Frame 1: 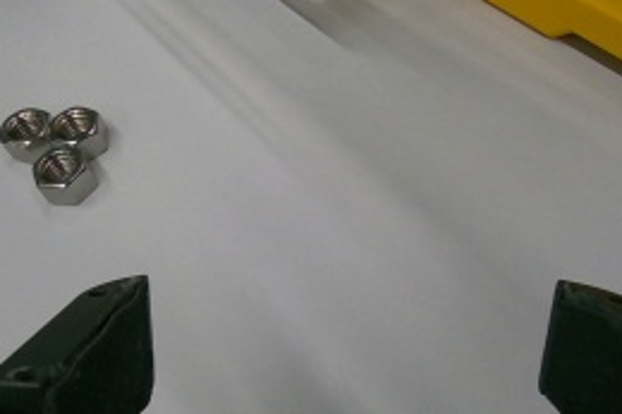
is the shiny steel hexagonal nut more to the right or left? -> left
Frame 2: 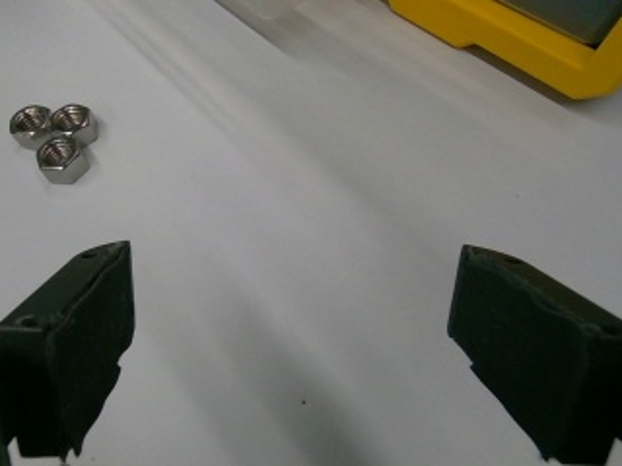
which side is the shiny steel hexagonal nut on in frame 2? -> left
